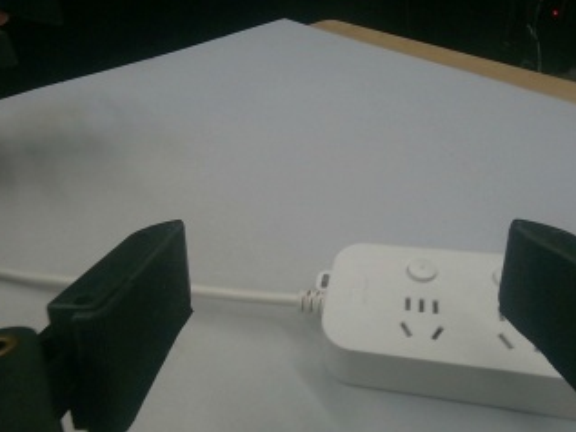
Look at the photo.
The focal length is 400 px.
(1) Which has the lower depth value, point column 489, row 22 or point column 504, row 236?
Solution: Going with point column 504, row 236.
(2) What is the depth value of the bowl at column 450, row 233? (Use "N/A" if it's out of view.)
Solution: N/A
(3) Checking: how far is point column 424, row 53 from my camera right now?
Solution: About 544 mm from the camera.
